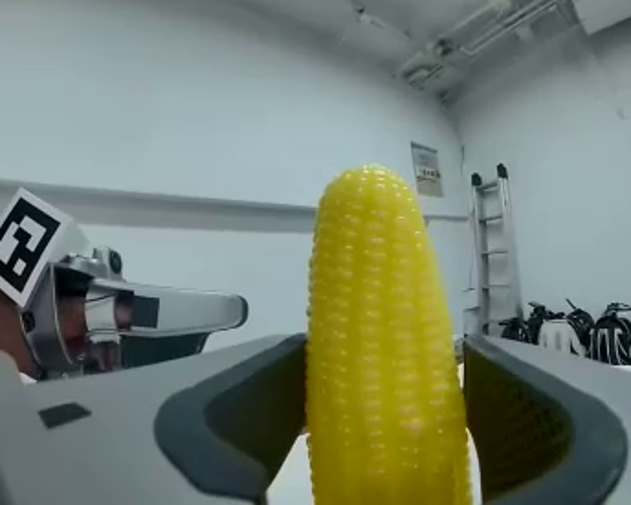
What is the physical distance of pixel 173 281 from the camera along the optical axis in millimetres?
1562

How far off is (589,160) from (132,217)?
346.8 centimetres

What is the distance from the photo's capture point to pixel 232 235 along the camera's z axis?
67.99 inches

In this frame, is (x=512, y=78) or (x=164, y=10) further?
(x=512, y=78)

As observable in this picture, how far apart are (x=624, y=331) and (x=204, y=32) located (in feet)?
11.900

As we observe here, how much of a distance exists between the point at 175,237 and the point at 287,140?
3.097 feet

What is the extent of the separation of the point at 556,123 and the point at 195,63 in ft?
10.319

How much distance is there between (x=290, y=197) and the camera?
6.020ft

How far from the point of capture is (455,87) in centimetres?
267.8

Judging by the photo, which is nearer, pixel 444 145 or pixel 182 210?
pixel 182 210

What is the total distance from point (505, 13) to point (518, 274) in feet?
8.611

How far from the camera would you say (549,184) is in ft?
6.485

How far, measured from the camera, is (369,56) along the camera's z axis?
2306 millimetres

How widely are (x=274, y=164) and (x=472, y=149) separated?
2366 millimetres

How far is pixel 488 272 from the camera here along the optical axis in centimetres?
260.8

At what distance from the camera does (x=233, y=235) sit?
173.2cm

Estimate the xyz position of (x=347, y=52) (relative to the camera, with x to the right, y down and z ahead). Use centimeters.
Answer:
(22.0, -185.6, 217.4)

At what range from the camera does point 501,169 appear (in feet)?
7.625

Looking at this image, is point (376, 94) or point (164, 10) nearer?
point (164, 10)

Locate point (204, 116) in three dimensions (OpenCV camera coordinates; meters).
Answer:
(-0.718, -0.799, 1.590)

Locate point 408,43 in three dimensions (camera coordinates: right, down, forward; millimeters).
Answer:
(781, -1935, 2009)
